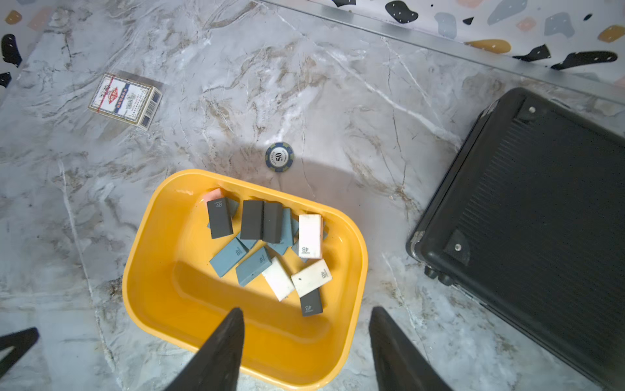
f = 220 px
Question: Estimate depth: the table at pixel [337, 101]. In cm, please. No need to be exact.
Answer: I'd say 31 cm.

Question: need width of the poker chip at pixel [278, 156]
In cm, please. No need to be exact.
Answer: The poker chip at pixel [278, 156]: about 4 cm.

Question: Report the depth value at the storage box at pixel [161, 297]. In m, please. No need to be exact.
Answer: About 0.26 m from the camera.

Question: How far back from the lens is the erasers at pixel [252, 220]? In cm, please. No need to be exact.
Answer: That's 26 cm.

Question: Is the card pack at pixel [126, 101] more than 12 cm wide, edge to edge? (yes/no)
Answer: no

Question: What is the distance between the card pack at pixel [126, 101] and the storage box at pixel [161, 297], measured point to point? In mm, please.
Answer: 265 mm

